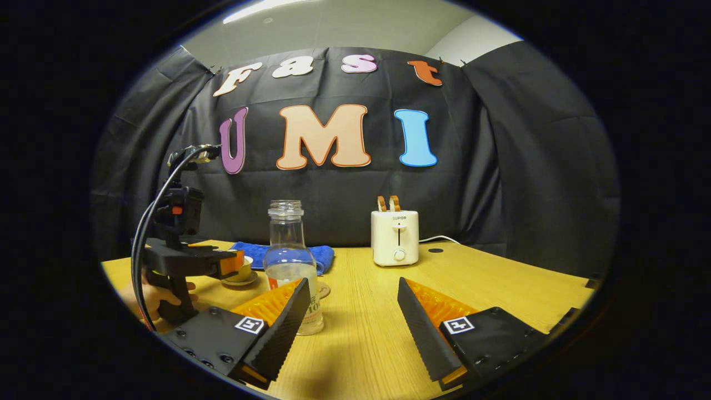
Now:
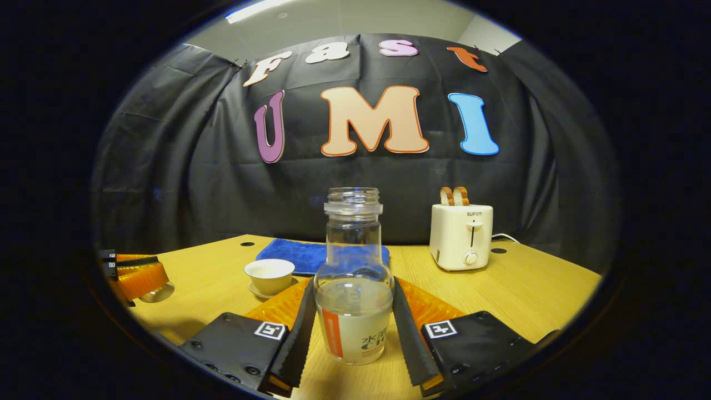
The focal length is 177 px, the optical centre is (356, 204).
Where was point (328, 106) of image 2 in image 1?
[284, 123]
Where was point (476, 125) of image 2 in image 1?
[417, 139]
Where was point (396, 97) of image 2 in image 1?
[346, 115]
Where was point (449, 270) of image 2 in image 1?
[382, 265]
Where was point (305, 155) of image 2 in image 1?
[262, 168]
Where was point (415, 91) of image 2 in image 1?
[364, 109]
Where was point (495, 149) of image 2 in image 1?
[433, 160]
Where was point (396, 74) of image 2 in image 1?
[350, 92]
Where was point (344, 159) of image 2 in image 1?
[296, 172]
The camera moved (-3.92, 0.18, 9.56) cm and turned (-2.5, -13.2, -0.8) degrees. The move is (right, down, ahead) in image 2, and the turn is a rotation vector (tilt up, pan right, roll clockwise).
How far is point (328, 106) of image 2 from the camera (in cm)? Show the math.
Same point in image 1: (284, 123)
Lens distortion: too large to triangulate
Depth by eye ≈ 58.1 cm
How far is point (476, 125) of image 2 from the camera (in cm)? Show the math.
Same point in image 1: (417, 139)
Lens distortion: too large to triangulate
Depth by eye ≈ 48.7 cm
